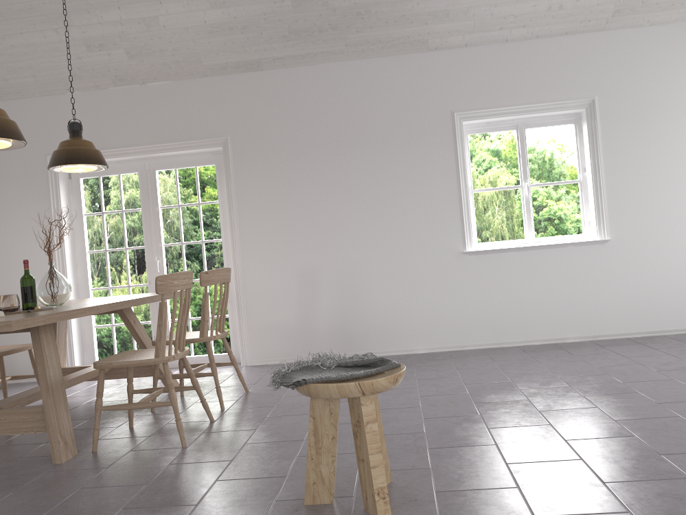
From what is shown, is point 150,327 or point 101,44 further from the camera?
point 150,327

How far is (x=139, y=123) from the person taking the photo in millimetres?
5582

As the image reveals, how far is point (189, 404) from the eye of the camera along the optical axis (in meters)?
4.14

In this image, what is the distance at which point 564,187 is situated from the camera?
5466 millimetres

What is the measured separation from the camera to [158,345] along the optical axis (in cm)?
321

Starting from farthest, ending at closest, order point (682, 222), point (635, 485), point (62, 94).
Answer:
point (62, 94) → point (682, 222) → point (635, 485)

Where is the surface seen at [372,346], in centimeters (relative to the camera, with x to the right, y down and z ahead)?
(26, 79, 541)

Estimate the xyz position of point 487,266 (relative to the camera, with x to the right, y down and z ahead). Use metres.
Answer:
(1.26, 0.08, 5.32)

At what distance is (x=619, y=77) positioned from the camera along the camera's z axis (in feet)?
17.1

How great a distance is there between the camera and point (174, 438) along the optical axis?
10.9 ft

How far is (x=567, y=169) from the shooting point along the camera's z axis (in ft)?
17.9

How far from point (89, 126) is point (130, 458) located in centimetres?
365

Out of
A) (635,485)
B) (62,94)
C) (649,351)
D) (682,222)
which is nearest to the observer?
(635,485)

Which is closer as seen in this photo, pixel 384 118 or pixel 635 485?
pixel 635 485

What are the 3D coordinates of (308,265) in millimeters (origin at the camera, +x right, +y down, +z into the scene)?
(-307, 71, 5456)

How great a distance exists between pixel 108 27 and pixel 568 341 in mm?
4720

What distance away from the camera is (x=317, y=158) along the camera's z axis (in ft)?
17.9

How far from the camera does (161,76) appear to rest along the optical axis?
5.50 metres

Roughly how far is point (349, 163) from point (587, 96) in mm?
2130

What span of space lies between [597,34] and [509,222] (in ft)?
5.79

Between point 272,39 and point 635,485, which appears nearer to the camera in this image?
point 635,485

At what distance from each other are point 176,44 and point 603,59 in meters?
3.67

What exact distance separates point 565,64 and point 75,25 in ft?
13.6
